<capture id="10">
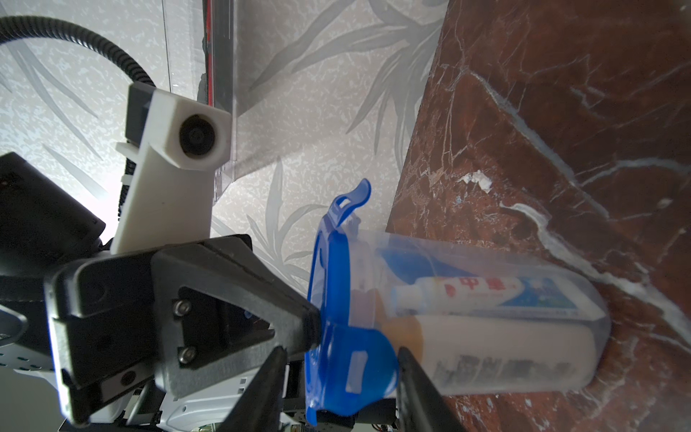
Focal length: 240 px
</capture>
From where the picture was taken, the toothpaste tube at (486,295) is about 11.6 centimetres away.
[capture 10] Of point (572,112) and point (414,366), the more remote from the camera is point (572,112).
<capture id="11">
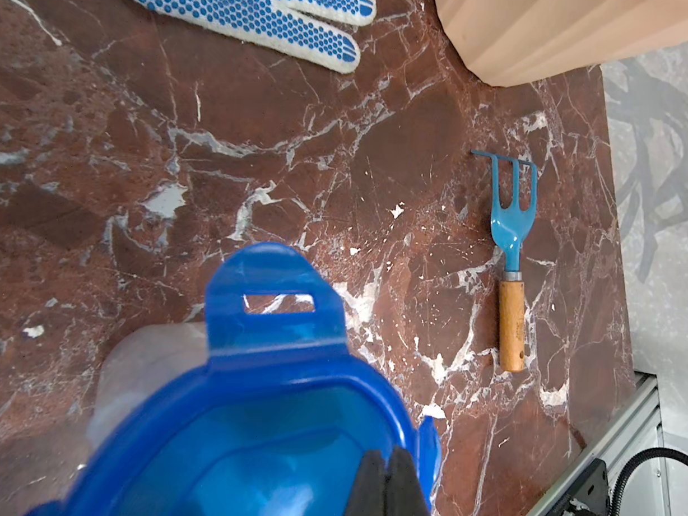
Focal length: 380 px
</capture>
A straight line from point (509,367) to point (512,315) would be 4.7 centimetres long.
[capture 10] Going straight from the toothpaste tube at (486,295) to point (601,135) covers 11.3 centimetres.
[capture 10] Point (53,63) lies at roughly 43.0 centimetres from the camera.
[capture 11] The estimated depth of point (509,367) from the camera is 33.9 centimetres.
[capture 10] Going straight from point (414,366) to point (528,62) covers 23.7 centimetres.
